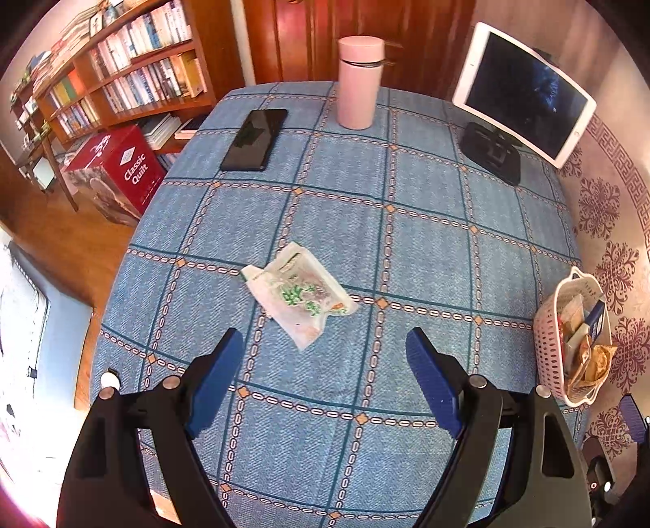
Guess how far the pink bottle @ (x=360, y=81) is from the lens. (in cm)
Close to 29.0 centimeters.
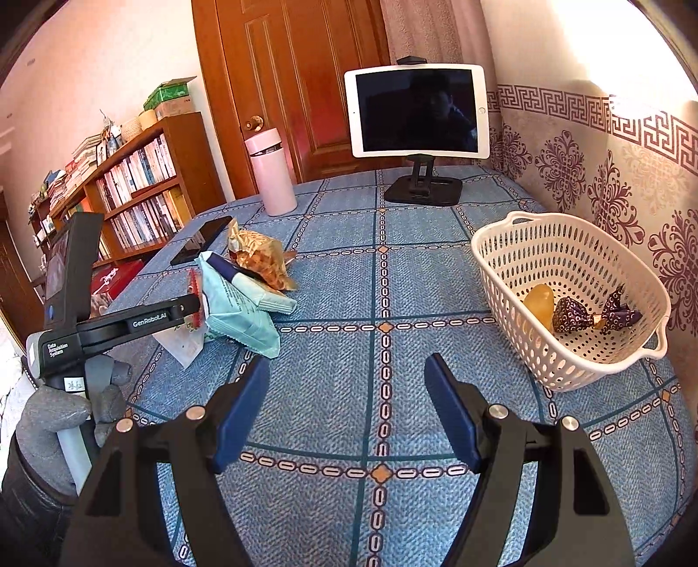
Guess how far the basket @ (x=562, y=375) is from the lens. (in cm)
Close to 11.3 centimeters.
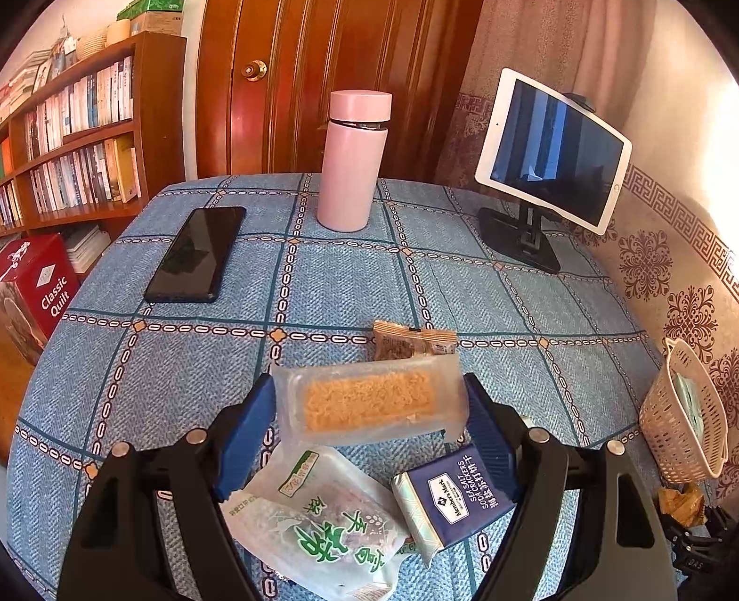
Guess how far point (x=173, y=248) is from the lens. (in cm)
Close to 25.2 centimeters.
